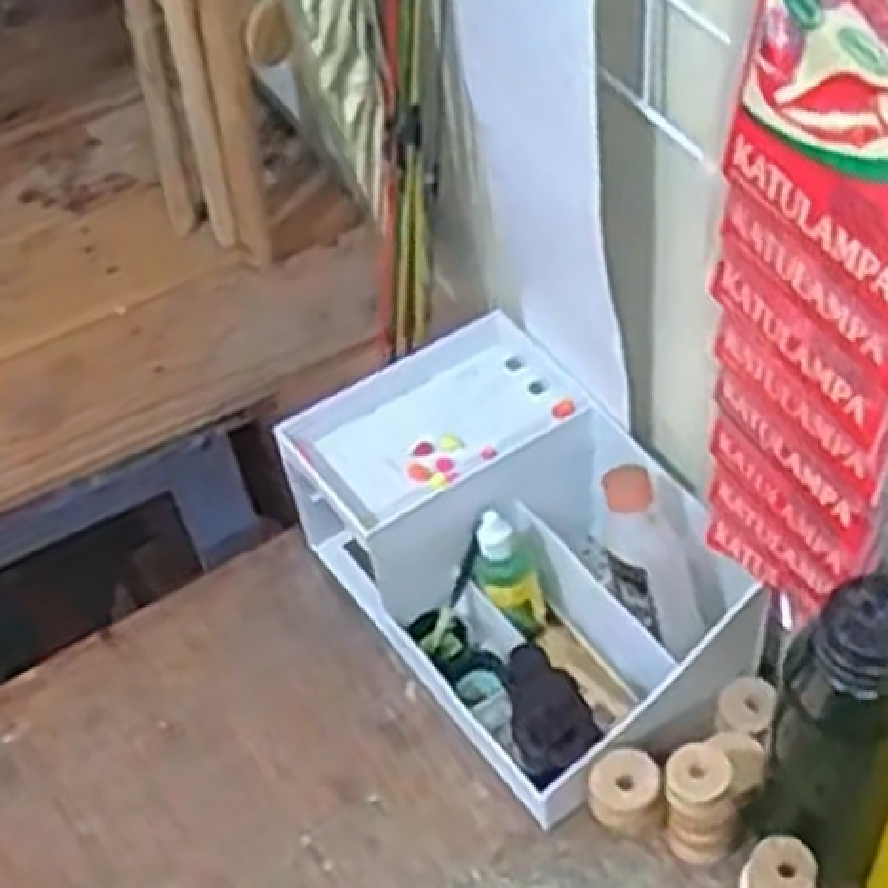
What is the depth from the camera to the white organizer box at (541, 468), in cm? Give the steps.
Opposite edges: (375, 372), (682, 741)
True span parallel to the image plane ≈ 25.1 cm
Span in the image = √((682 − 375)² + (741 − 372)²) = 480 px
Focal length ≈ 1410 px
Depth = focal length × true span ÷ span in the image = 1410 × 25.1 ÷ 480 = 73.7 cm
